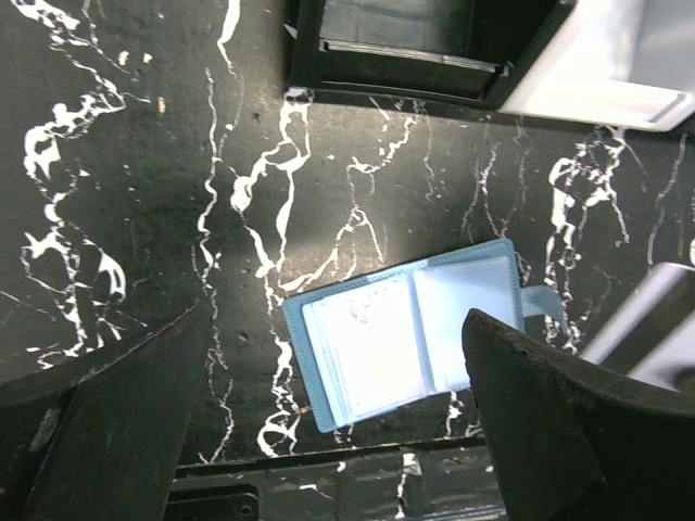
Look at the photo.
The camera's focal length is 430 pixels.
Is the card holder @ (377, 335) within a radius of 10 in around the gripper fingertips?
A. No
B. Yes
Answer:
B.
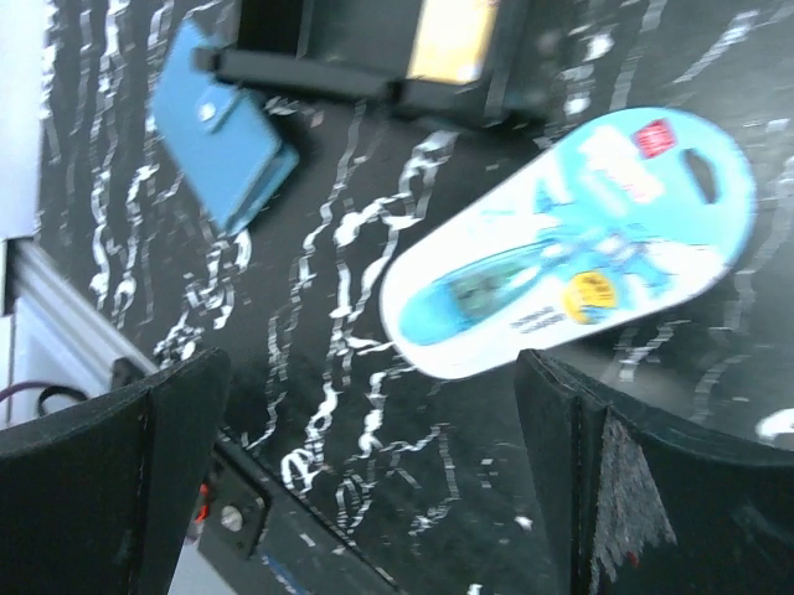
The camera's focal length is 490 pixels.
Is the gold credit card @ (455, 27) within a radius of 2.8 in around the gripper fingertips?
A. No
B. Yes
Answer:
A.
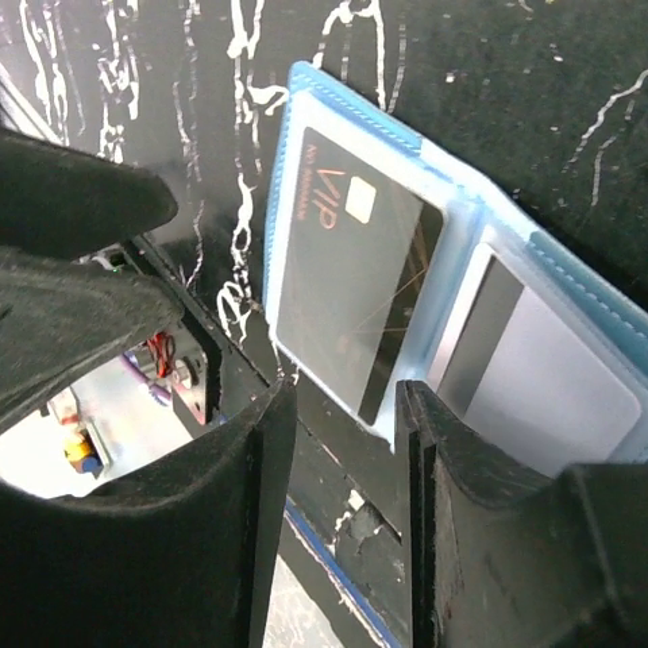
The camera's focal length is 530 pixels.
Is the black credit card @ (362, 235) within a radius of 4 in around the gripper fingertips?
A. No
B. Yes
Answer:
B.
